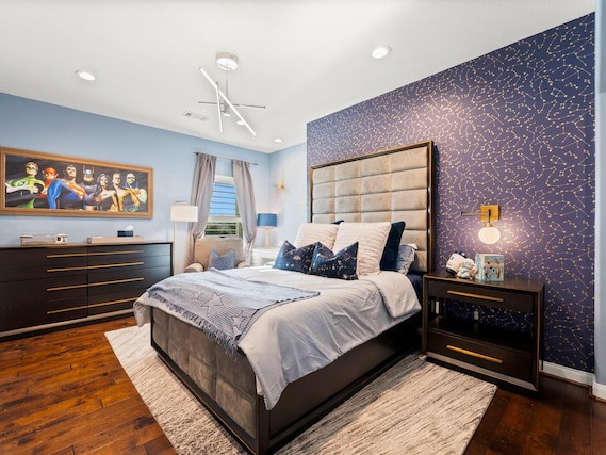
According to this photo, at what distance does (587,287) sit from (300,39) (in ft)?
9.33

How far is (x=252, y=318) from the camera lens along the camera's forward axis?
1.54 metres

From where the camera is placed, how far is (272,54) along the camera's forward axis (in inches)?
101

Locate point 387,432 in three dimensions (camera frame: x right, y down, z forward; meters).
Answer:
(0.47, 1.15, 1.67)

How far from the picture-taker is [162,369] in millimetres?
2335

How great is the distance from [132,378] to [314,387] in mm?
1459

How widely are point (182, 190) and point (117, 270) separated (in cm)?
160

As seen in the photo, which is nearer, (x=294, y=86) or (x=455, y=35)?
(x=455, y=35)

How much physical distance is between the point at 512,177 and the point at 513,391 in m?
1.64

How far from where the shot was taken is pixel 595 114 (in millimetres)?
2140

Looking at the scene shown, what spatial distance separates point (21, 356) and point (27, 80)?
2712mm

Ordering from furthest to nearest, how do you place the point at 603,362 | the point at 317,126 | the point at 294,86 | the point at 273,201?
the point at 273,201
the point at 317,126
the point at 294,86
the point at 603,362

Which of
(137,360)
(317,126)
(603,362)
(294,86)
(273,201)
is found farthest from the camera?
(273,201)

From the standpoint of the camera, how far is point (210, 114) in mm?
3892

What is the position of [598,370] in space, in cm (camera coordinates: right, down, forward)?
(199, 96, 207)

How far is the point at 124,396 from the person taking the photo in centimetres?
197

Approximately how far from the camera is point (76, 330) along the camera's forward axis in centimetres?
316

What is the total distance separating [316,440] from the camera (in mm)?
1585

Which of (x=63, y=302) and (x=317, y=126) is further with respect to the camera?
(x=317, y=126)

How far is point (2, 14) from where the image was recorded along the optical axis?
2039 mm

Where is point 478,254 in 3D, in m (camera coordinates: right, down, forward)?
(1.41, 0.21, 2.43)

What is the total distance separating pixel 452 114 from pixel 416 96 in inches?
17.5

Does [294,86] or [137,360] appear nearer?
[137,360]
